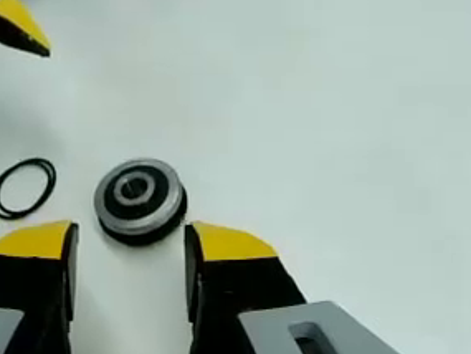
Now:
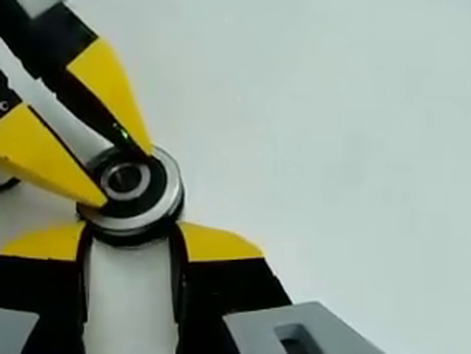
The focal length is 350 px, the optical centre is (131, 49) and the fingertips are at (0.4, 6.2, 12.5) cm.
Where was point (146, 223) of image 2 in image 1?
[157, 225]
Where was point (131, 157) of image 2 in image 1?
[138, 169]
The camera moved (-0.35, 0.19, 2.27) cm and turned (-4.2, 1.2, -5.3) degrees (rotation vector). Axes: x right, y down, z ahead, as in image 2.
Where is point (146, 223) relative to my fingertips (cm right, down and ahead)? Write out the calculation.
In image 1: (157, 225)
Lens distortion: too large to triangulate
Depth by eye ≈ 11.4 cm
Right of the camera ≈ 0.5 cm
Down from the camera ≈ 6.2 cm
From the fingertips = (right, down, depth) - fingertips = (0.5, 6.2, 11.4) - (0.4, 6.2, 12.5) = (0.1, 0.0, -1.1) cm
Would closing now pinch that exact spot? yes
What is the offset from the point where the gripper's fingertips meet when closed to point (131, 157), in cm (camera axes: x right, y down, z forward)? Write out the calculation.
In image 1: (138, 169)
Lens distortion: too large to triangulate
Depth by eye ≈ 13.4 cm
Right of the camera ≈ 0.0 cm
Down from the camera ≈ 4.3 cm
From the fingertips = (right, down, depth) - fingertips = (0.0, 4.3, 13.4) - (0.4, 6.2, 12.5) = (-0.4, -1.9, 0.9) cm
Would closing now pinch that exact spot? no
